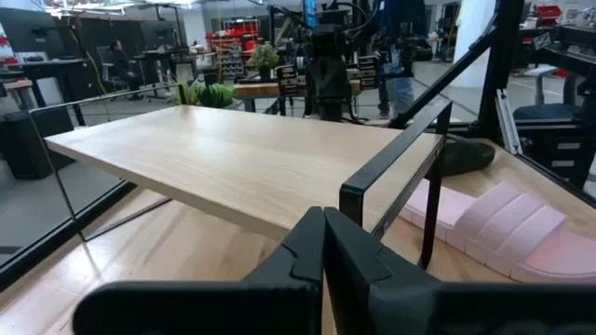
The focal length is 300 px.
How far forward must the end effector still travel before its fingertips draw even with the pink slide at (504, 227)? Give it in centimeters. 18.9 cm
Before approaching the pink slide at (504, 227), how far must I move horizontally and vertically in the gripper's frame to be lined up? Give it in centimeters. right 21.2 cm; down 11.4 cm
